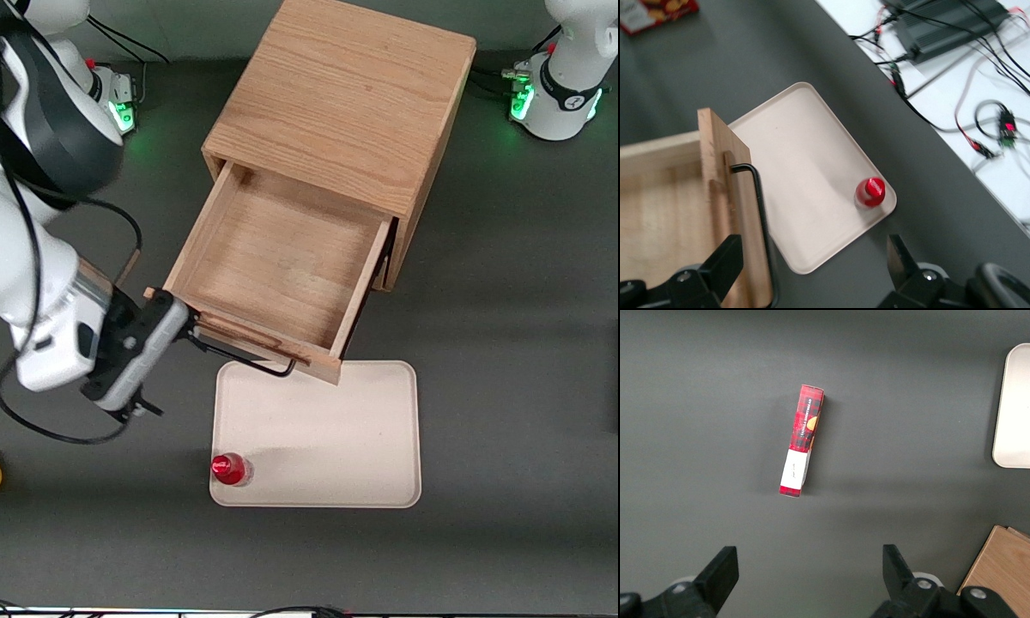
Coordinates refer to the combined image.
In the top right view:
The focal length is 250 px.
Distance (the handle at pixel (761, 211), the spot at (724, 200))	4.4 cm
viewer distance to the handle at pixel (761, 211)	28.4 cm
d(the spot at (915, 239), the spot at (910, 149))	19.7 cm
